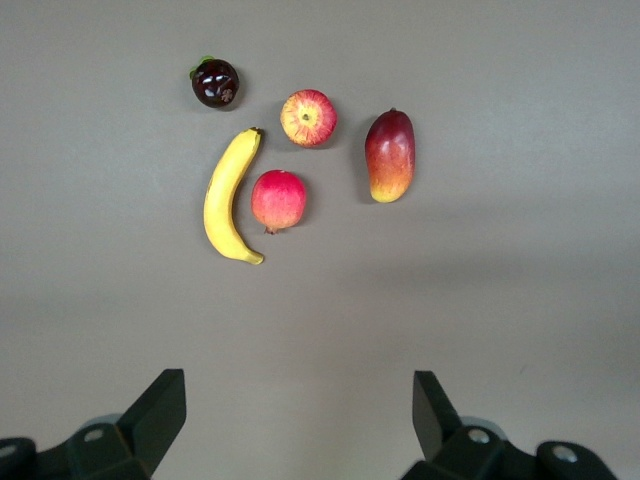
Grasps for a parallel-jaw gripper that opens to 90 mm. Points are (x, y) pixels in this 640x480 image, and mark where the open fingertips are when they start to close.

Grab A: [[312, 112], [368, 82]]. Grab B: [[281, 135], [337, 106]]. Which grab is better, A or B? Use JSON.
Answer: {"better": "B", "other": "finger_hits_object"}

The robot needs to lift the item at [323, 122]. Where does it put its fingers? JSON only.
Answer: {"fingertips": [[275, 124], [342, 116]]}

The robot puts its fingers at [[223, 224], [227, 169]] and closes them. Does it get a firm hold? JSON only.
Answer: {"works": false, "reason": "too_narrow"}

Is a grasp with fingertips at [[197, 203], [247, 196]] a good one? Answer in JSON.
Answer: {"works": true}

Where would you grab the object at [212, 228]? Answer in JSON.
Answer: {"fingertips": [[201, 198], [243, 198]]}

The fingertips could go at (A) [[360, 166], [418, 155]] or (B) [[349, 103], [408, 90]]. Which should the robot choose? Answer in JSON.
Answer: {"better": "A", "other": "misses"}

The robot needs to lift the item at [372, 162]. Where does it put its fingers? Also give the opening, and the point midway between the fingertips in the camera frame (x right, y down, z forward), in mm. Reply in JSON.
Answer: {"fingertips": [[357, 158], [418, 154]], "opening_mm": 84, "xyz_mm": [89, -120, 530]}

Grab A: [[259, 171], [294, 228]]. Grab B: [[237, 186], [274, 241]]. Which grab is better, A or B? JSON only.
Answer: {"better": "A", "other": "slips"}

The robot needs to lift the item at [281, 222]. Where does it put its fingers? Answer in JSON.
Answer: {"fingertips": [[261, 170], [295, 227]]}

